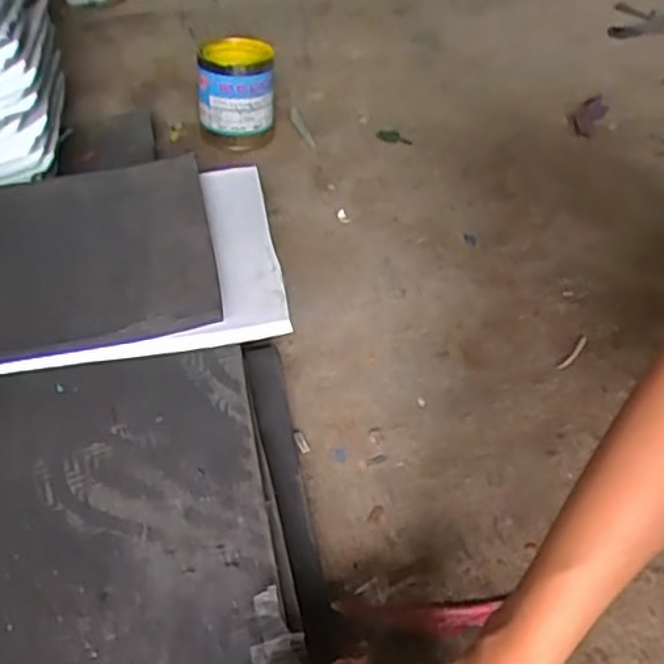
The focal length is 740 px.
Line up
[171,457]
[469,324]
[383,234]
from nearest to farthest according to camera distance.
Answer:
[171,457], [469,324], [383,234]

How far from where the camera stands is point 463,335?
2.416 feet

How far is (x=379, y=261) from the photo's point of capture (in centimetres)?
84.4

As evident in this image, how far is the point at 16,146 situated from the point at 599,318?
65.1 cm

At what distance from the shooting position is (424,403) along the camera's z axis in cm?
65.5

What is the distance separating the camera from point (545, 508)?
563mm

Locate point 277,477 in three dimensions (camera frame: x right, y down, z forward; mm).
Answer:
(-43, 114, 578)

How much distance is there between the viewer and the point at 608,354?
2.314 feet

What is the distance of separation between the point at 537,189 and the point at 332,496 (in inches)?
22.86

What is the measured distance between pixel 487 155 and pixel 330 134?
0.242 metres

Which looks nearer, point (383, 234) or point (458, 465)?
point (458, 465)

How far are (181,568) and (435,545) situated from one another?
188 millimetres

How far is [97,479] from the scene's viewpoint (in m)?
0.524

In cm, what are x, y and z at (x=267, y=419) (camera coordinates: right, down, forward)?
(-5.5, 7.4, 62.5)

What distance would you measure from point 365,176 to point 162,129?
321 mm

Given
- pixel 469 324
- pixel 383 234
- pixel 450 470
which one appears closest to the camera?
pixel 450 470

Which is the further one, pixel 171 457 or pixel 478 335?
pixel 478 335

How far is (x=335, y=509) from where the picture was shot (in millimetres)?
568

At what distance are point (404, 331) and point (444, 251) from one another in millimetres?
169

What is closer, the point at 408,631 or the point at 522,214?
the point at 408,631

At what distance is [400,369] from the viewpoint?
692 millimetres

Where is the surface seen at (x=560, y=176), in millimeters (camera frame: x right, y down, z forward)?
(316, -214, 1016)

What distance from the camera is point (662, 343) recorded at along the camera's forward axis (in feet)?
2.348
